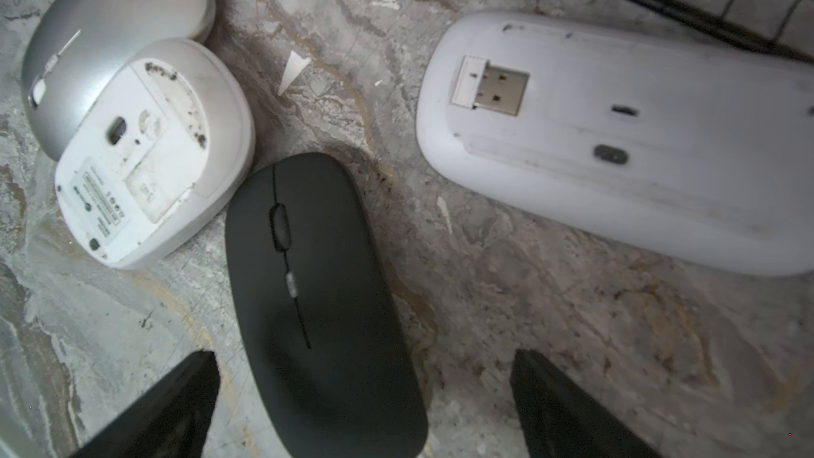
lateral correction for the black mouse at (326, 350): Left.
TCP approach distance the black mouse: 12 millimetres.
